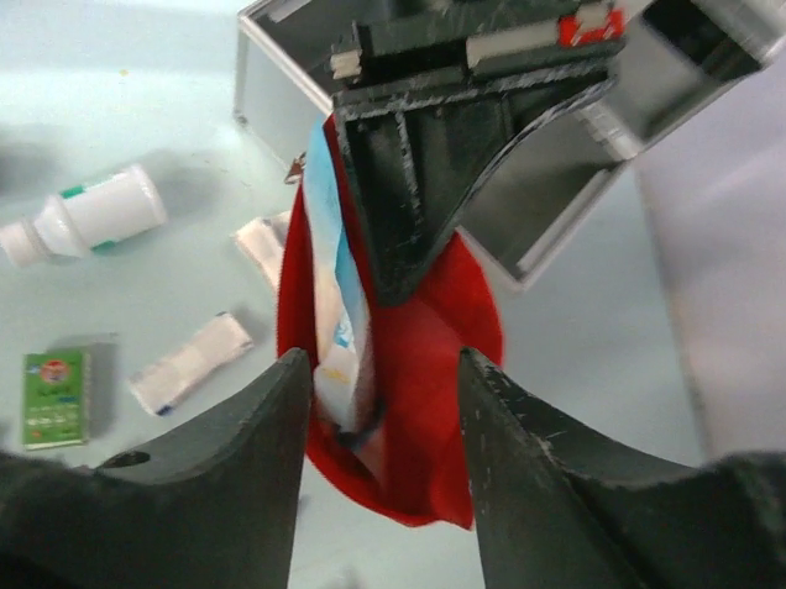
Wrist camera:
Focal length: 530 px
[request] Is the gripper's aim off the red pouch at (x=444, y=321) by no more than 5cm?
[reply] no
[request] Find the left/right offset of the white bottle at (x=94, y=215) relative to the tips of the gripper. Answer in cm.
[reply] left by 19.2cm
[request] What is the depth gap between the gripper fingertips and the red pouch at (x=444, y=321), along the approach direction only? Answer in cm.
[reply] 5.4cm
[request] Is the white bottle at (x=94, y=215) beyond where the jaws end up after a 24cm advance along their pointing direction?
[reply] no
